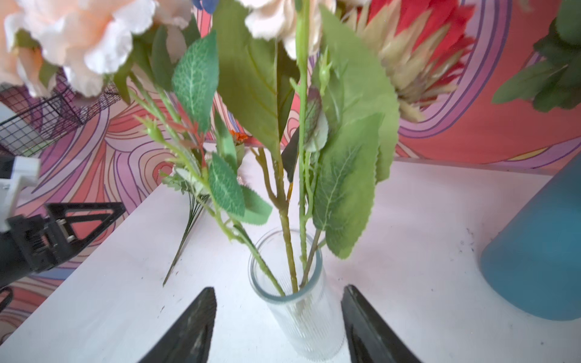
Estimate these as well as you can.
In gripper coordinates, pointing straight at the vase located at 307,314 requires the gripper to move down.
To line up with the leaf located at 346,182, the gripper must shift right.
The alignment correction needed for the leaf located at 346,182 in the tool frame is 4 centimeters to the right and 3 centimeters up.
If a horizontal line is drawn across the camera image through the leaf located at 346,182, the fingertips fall below it.
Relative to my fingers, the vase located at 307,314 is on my right.
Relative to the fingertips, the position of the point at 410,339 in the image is lower.
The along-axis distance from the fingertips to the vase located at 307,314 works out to 5 centimeters.
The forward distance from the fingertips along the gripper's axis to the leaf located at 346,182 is 5 centimeters.
